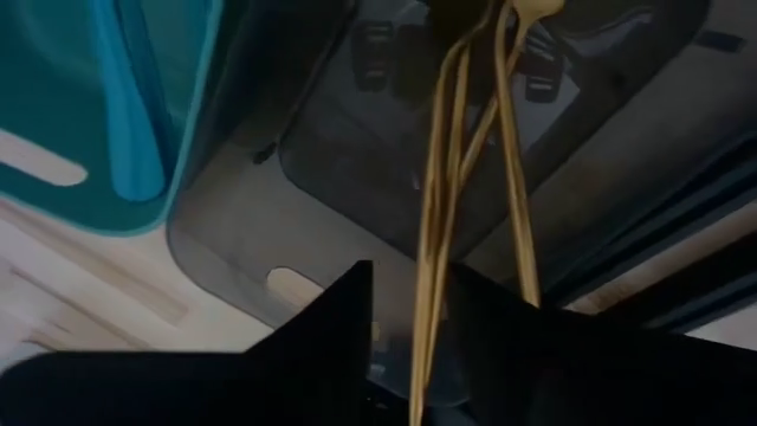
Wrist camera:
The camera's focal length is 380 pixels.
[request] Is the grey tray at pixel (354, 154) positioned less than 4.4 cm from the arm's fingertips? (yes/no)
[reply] No.
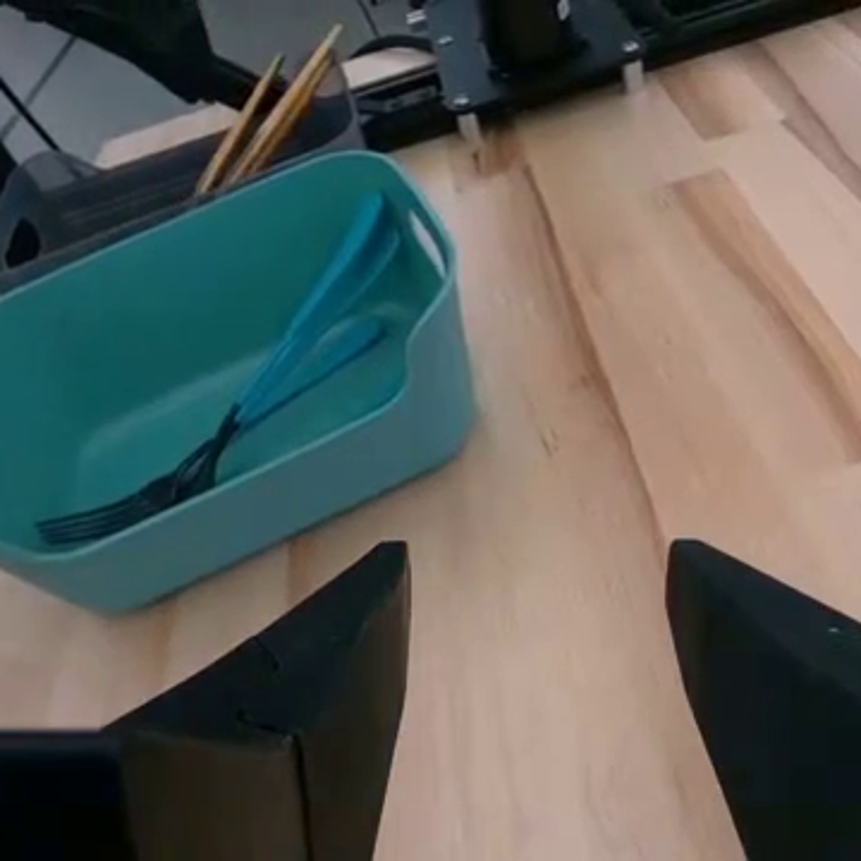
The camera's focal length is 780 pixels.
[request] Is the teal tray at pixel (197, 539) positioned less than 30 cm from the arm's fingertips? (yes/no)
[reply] Yes.
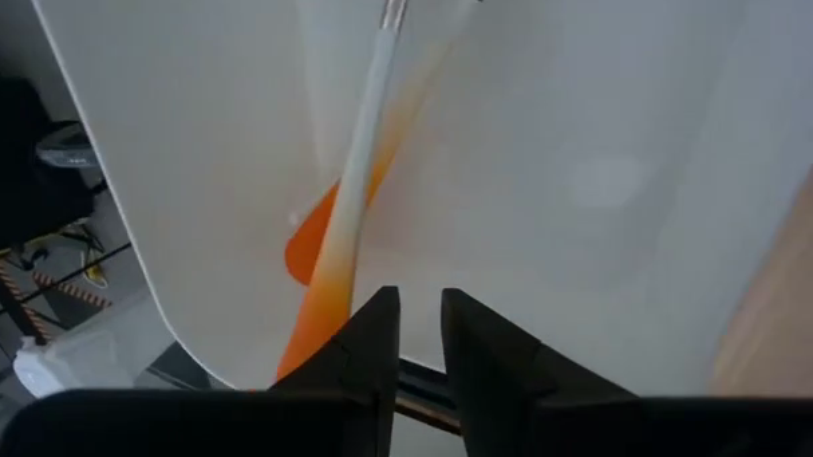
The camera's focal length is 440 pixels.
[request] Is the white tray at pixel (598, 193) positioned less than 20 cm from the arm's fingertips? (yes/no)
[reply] Yes.
